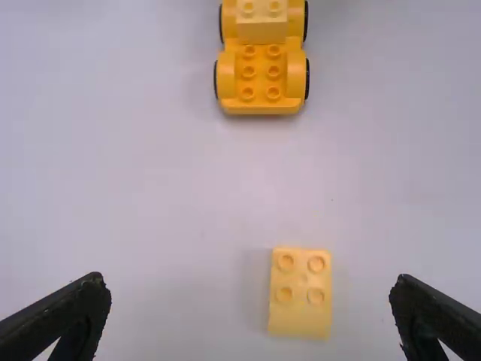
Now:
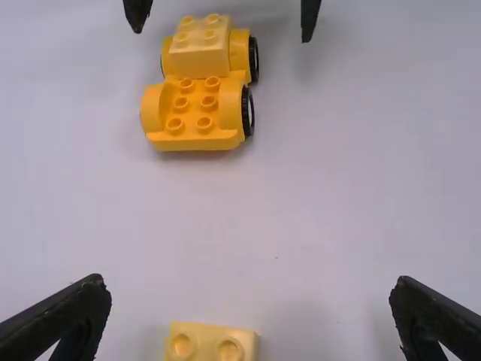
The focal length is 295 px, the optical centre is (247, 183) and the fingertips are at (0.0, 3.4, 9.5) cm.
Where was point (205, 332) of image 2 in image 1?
[302, 252]
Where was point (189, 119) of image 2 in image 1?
[258, 88]
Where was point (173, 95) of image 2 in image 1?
[241, 63]
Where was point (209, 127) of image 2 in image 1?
[278, 97]
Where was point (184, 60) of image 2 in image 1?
[250, 30]
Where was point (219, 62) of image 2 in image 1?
[282, 32]
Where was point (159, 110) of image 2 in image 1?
[234, 81]
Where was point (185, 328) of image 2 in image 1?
[288, 250]
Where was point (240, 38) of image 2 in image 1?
[297, 4]
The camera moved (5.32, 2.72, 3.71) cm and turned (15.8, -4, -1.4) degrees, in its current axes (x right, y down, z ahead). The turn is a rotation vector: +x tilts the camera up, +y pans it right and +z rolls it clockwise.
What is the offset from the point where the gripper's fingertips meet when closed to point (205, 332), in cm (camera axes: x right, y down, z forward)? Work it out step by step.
Match in image 1: (302, 252)
Lens distortion: small
Corrected for the turn = (302, 252) rotated by (-15.8, 4, 1.4) degrees = (328, 350)
Parallax in x = 328 - 205 = 123 px
Pixels from centre = 328 - 247 = 81 px
Depth = (focal length × move right - pixels from centre × move ahead) / parallax = (295 × 5.32 - 81 × 3.71) / 123 = (1569.4 - 300.51) / 123 = 1268.89 / 123 = 10.3 cm
Right of the camera = (x - centre x) × depth / focal length = (205 - 247) × 10.3 / 295 = -1.5 cm
Down from the camera = (y - centre y) × depth / focal length = (332 - 183) × 10.3 / 295 = 5.2 cm
Offset = (right, down, depth) - fingertips = (-1.5, 5.2, 10.3) - (0.0, 3.4, 9.5) = (-1.5, 1.8, 0.8) cm
Would closing now pinch that exact spot? no
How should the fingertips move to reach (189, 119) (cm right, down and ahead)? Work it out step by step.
Match in image 1: (258, 88)
Lens distortion: small
Corrected for the turn = (258, 88) rotated by (-15.8, 4, 1.4) degrees = (279, 173)
Parallax in x = 279 - 189 = 90 px
Pixels from centre = 279 - 247 = 32 px
Depth = (focal length × move right - pixels from centre × move ahead) / parallax = (295 × 5.32 - 32 × 3.71) / 90 = (1569.4 - 118.72) / 90 = 1450.68 / 90 = 16.1 cm
Right of the camera = (x - centre x) × depth / focal length = (189 - 247) × 16.1 / 295 = -3.2 cm
Down from the camera = (y - centre y) × depth / focal length = (119 - 183) × 16.1 / 295 = -3.5 cm
Offset = (right, down, depth) - fingertips = (-3.2, -3.5, 16.1) - (0.0, 3.4, 9.5) = (-3.2, -6.9, 6.6) cm
Would closing now pinch that exact spot? no
